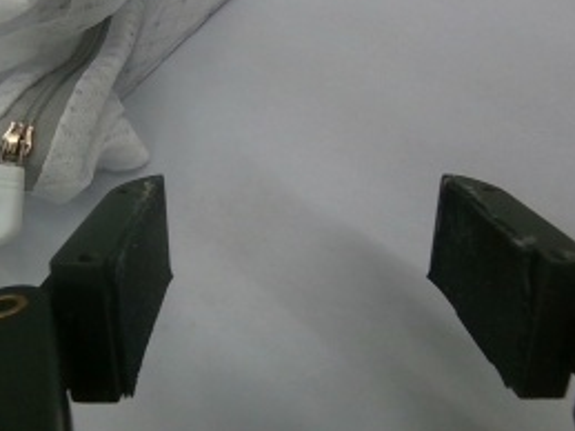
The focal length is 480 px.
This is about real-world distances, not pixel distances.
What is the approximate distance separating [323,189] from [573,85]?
3.29 inches

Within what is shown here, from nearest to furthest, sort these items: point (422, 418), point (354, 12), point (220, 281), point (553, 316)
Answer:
1. point (553, 316)
2. point (422, 418)
3. point (220, 281)
4. point (354, 12)

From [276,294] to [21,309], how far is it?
7.6cm

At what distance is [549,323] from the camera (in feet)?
0.225

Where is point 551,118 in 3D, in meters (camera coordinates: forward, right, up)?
(0.143, 0.078, 0.029)

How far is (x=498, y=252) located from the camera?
0.249ft

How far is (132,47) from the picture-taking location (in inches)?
6.24

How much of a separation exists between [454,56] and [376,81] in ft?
0.089

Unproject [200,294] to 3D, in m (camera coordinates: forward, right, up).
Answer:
(0.134, -0.024, -0.022)

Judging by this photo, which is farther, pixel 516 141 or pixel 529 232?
pixel 516 141

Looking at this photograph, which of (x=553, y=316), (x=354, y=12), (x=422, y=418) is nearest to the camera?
(x=553, y=316)

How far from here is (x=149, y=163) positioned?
15.4cm

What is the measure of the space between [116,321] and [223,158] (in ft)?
0.298

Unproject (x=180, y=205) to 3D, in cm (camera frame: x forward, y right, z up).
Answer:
(14.6, -3.2, 0.3)

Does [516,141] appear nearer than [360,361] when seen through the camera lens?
No

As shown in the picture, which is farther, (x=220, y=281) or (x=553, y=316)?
(x=220, y=281)

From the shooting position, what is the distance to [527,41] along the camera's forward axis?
0.514 ft

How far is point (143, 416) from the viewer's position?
0.122 metres

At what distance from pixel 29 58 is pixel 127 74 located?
0.127ft

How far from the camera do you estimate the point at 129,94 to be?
0.554ft

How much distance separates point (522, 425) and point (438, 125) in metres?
0.083

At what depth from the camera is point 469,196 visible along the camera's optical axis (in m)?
0.085

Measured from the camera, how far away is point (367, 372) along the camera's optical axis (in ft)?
0.394
